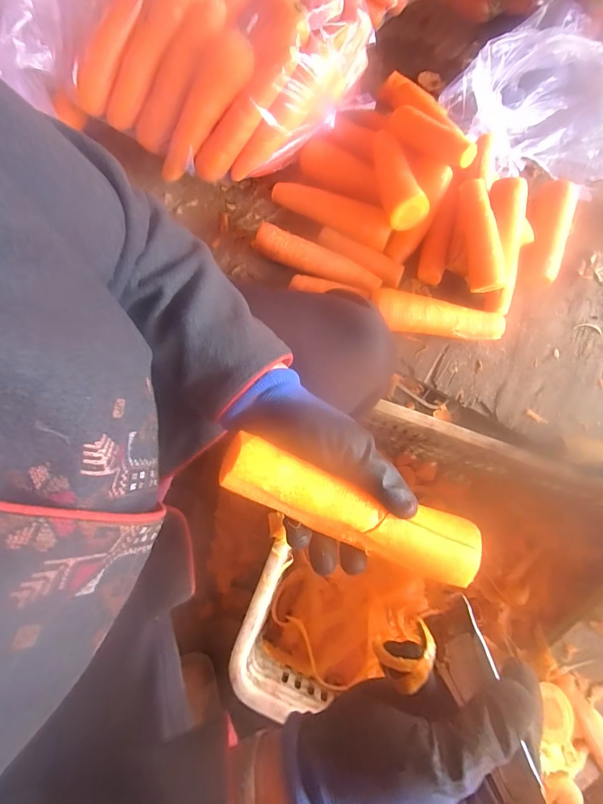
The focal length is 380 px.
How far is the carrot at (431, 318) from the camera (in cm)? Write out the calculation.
Opposite edges: (373, 302), (504, 330)
Actual span ≈ 18.2 cm
Apparent span = sqrt((504 - 373)^2 + (330 - 302)^2) = 134 px
Depth = focal length * actual span / apparent span = 380 * 18.2 / 134 = 51.6 cm
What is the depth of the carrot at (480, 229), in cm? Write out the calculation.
Opposite edges: (476, 179), (487, 292)
Actual span ≈ 15.1 cm
Apparent span = sqrt((487 - 476)^2 + (292 - 179)^2) = 114 px
Depth = focal length * actual span / apparent span = 380 * 15.1 / 114 = 50.3 cm
